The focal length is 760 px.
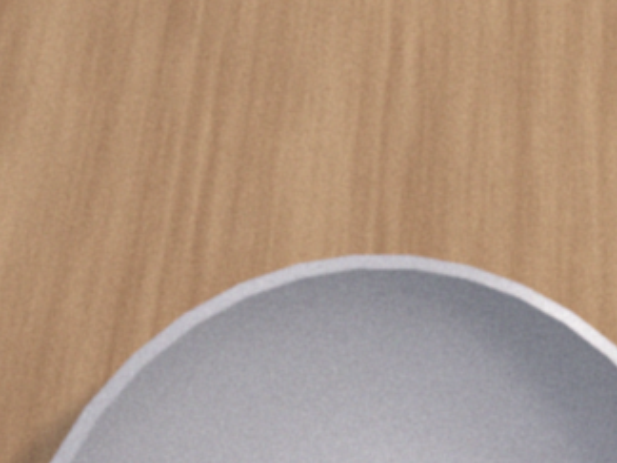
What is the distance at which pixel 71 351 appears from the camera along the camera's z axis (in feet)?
0.61

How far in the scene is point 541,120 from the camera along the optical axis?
0.766 ft

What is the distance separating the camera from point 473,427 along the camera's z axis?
0.18 meters

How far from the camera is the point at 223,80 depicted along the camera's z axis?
222 millimetres

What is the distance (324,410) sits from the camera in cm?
18.2

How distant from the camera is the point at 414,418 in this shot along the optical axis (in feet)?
0.61

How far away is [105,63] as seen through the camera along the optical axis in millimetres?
218
